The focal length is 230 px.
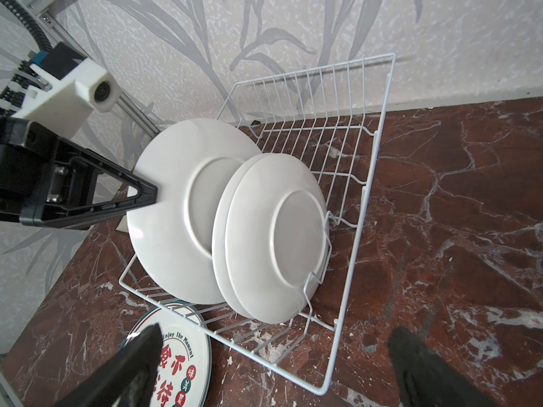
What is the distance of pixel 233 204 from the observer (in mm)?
238

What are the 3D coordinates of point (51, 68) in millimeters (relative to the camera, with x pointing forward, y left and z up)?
(192, 184, 106)

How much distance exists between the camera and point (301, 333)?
1.074ft

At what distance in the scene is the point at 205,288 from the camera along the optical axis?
0.245 metres

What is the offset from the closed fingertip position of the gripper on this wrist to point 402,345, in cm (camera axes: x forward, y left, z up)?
(-1.1, -4.9, 0.2)

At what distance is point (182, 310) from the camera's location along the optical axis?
1.306 ft

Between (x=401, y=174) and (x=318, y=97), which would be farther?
(x=318, y=97)

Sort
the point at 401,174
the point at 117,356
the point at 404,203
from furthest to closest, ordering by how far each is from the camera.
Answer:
the point at 401,174 > the point at 404,203 > the point at 117,356

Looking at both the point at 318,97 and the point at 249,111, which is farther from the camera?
the point at 249,111

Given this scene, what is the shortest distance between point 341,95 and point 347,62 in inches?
2.90

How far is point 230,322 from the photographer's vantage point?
37.5cm

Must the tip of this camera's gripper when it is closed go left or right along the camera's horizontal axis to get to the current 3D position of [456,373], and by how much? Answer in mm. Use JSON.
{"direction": "right", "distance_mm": 55}

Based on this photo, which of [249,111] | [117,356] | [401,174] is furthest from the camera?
[249,111]

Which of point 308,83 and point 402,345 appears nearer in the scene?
point 402,345

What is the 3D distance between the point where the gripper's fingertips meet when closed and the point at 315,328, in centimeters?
26.5

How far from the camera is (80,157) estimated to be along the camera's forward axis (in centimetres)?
18.5

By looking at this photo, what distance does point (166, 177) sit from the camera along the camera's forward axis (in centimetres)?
22.4

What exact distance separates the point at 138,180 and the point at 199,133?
0.080 meters

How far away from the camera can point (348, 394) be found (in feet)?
0.901

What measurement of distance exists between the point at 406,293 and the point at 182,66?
2.238ft

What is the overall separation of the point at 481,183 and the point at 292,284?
311 mm

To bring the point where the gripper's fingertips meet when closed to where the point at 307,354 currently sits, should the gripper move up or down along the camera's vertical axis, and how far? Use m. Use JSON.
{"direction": "down", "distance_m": 0.142}

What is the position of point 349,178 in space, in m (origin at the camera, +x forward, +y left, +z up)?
(0.412, -0.139, 0.041)

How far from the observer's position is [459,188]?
34.3cm

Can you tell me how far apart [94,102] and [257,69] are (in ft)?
1.363

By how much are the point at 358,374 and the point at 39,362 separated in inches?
26.14

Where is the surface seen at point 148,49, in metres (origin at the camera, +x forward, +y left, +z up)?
(0.596, 0.319, 0.373)
